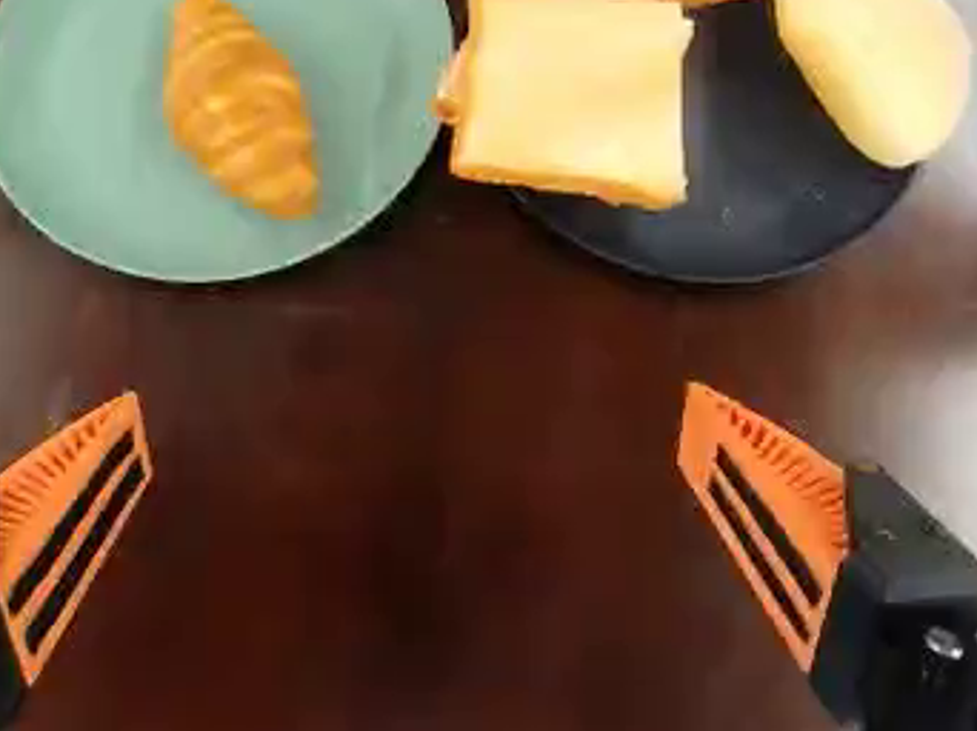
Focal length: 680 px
Can you estimate how wide the croissant near (241, 104) actually is? -> 67 mm
dist the croissant near (241, 104) to the green plate near (69, 138)? -> 110 mm
what depth is the green plate near (69, 138) at -> 368 mm
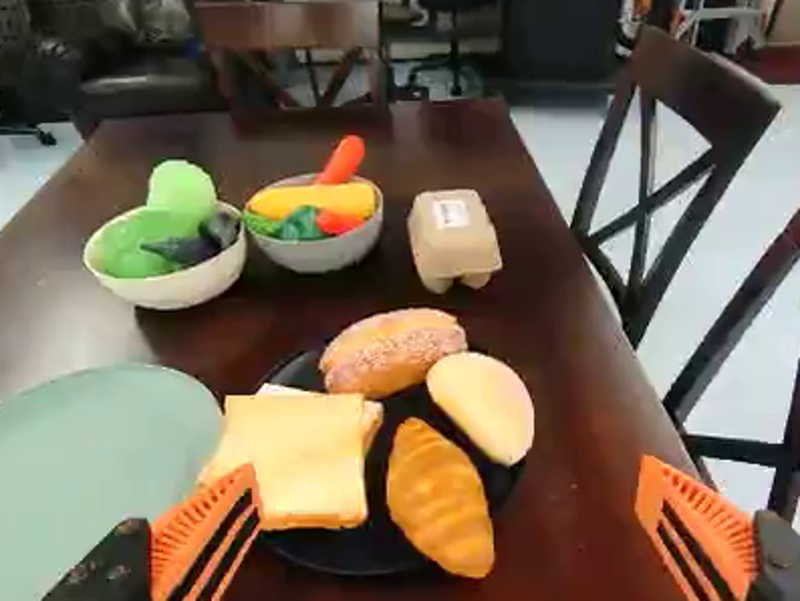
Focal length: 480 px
Can you estimate how wide the smooth pale roll near (482, 404) actually is? -> 63 mm
dist the smooth pale roll near (482, 404) to the black plate near (341, 551)? -> 152 mm
what depth is the smooth pale roll near (482, 404) at -> 385 mm
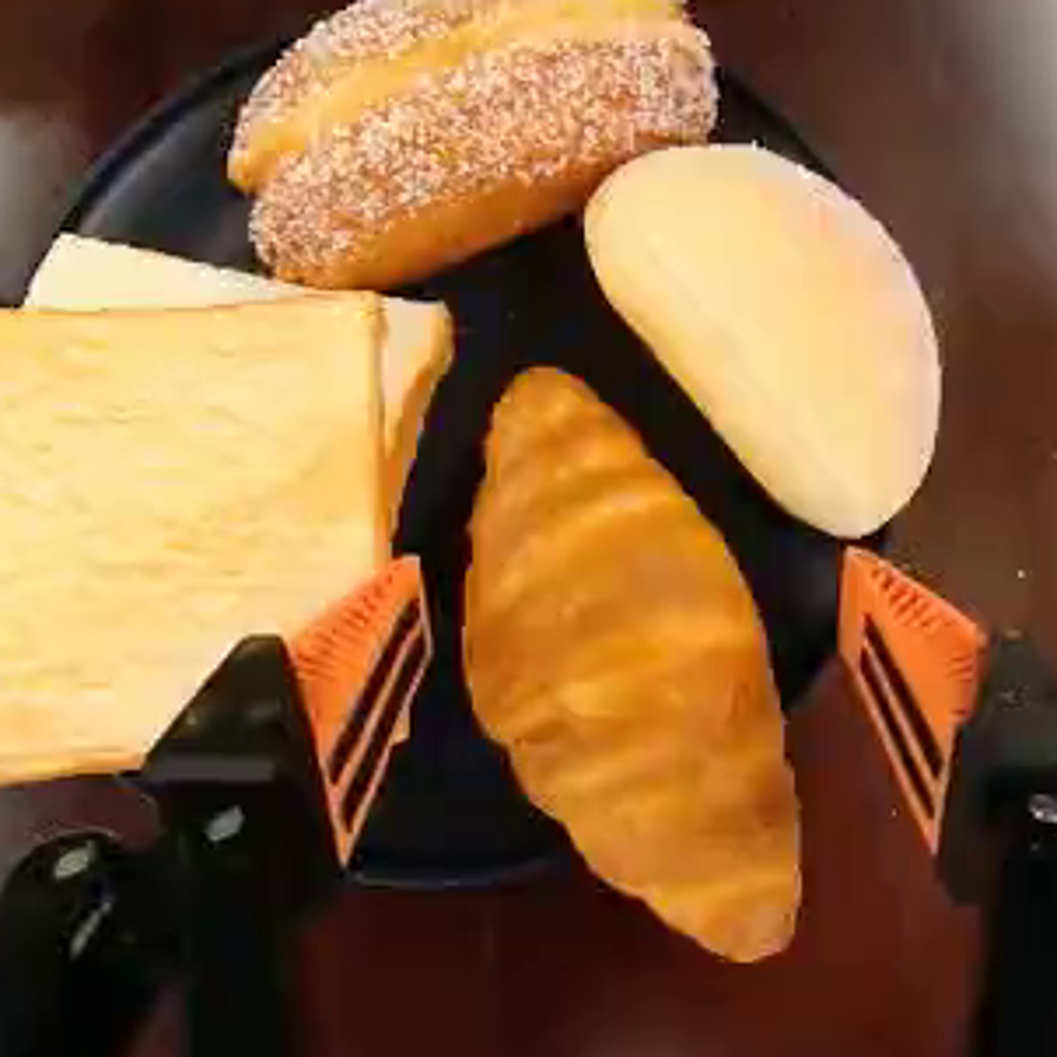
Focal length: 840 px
dist the sugared roll near (477, 113) to the pale bun near (775, 330)? -> 92 mm
what depth is the sugared roll near (477, 113) at -> 207 mm
